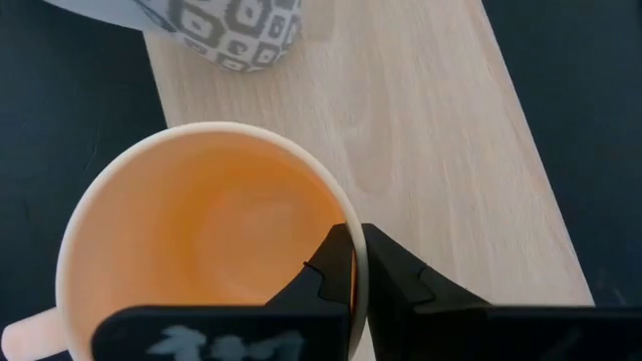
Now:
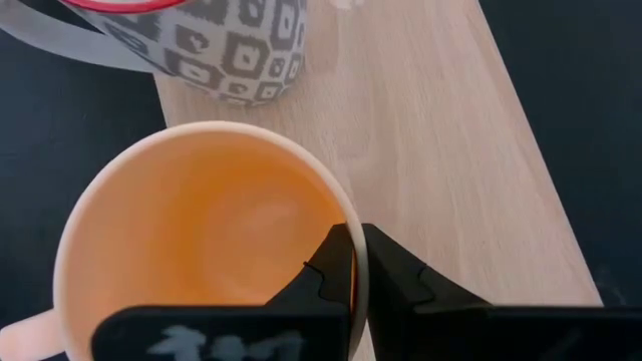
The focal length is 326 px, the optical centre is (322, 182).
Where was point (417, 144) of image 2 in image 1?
[414, 141]
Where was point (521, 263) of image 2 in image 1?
[516, 261]
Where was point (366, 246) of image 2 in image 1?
on the gripper
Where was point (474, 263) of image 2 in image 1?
[470, 260]
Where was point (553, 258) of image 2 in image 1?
[547, 256]
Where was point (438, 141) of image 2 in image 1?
[435, 139]
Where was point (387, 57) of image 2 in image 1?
[386, 55]
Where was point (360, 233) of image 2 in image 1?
on the gripper
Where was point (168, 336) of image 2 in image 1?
on the gripper
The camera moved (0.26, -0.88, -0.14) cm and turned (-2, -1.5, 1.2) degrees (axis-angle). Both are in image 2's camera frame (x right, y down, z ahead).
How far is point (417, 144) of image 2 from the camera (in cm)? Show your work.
Same point in image 1: (414, 141)
Lens distortion: small
Without the rotation = (414, 141) rotated by (2, 1.5, -1.2) degrees = (423, 127)
Disparity in y = 127 - 144 = -17 px
Pixels from centre = 127 - 182 = -55 px
Depth = (focal length · move down - pixels from centre · move ahead) / disparity = (326 · (-0.88) - (-55) · (-0.14)) / (-17) = (-286.88 - 7.7) / (-17) = -294.58 / (-17) = 17.3 cm
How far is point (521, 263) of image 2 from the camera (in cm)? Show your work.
Same point in image 1: (516, 261)
Lens distortion: small
Without the rotation = (516, 261) rotated by (2, 1.5, -1.2) degrees = (528, 246)
Disparity in y = 246 - 263 = -17 px
Pixels from centre = 246 - 182 = 64 px
Depth = (focal length · move down - pixels from centre · move ahead) / disparity = (326 · (-0.88) - 64 · (-0.14)) / (-17) = (-286.88 - (-8.96)) / (-17) = -277.92 / (-17) = 16.3 cm
